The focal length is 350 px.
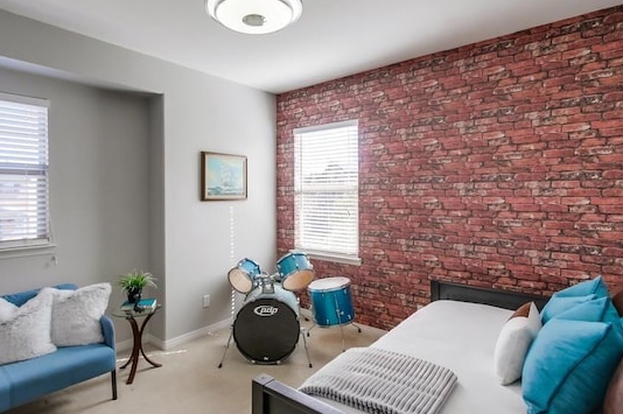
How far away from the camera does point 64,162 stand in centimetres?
294

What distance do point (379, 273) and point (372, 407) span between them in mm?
2399

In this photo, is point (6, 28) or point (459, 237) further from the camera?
point (459, 237)

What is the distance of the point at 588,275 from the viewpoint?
2714 mm

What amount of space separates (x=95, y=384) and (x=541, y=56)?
14.4 feet

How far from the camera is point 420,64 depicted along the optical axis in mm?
3431

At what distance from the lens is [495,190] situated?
308 centimetres

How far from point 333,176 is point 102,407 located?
3.04m

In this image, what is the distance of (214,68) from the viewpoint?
11.7ft

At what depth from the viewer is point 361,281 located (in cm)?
391

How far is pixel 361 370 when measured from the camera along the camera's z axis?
1.68m

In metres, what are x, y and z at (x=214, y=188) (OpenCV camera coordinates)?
(-1.08, -0.21, 3.79)

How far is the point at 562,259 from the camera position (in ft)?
9.20

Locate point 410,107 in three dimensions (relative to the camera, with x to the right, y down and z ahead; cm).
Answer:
(97, -99, 351)

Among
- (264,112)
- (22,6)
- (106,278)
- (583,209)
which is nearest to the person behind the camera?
(22,6)

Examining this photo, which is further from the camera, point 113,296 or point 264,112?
point 264,112

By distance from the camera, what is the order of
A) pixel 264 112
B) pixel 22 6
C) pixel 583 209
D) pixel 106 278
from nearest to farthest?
pixel 22 6 < pixel 583 209 < pixel 106 278 < pixel 264 112

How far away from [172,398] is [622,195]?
3.56 metres

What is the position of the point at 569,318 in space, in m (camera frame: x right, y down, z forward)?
(1.21, 0.53, 1.71)

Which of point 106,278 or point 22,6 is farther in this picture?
point 106,278

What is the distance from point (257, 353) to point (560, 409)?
225 centimetres

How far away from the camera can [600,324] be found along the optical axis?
1.42 m

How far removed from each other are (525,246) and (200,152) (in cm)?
317
